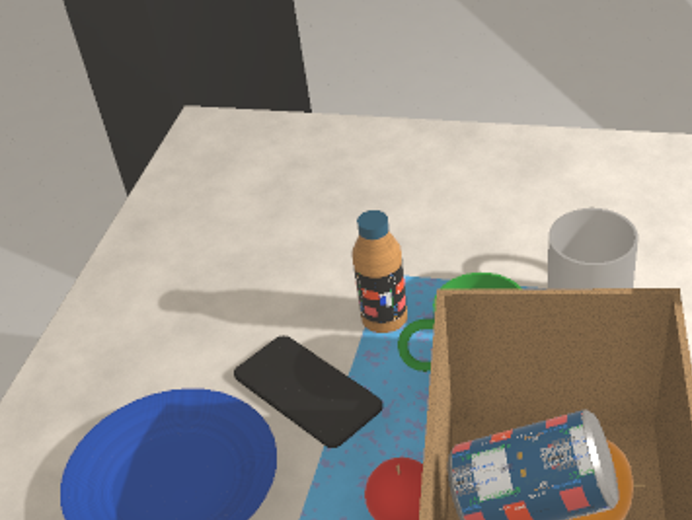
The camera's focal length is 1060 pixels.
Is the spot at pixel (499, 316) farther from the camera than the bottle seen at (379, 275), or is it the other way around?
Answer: The bottle seen at (379, 275)
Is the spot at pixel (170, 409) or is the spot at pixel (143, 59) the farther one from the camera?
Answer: The spot at pixel (143, 59)
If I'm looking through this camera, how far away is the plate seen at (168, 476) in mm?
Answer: About 987 mm
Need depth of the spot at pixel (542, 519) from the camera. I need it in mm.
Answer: About 747 mm
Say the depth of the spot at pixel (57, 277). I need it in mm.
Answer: About 2604 mm
